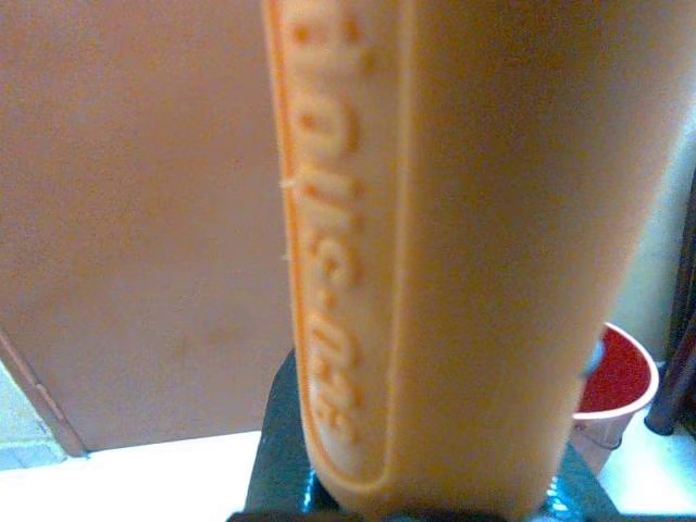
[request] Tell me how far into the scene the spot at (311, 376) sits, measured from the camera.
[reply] 73 mm
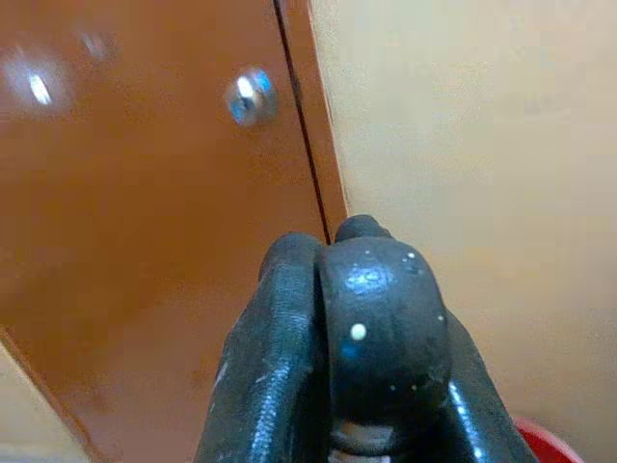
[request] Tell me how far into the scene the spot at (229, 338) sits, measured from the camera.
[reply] 68 mm
